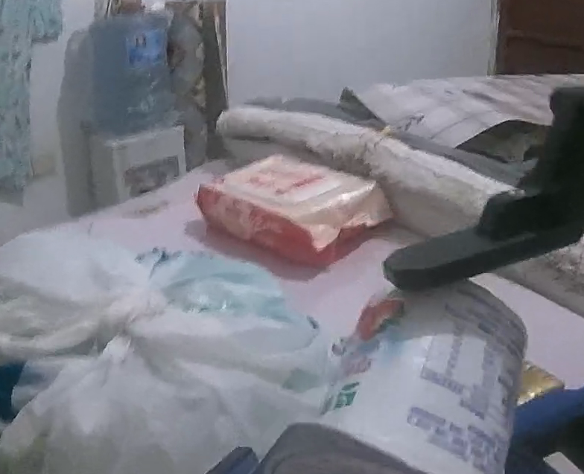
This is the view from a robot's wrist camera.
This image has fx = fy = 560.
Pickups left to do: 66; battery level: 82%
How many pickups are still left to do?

66 pickups

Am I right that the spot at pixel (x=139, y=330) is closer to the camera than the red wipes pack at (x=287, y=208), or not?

yes

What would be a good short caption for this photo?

Gripper and container on a cluttered table

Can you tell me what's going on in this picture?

A dark gripper is at a white printed container over a cluttered pale table, with a knotted plastic bag and a red-and-white pack nearby and a water dispenser in the background.

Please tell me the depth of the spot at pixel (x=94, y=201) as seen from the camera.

That's 193.4 centimeters.

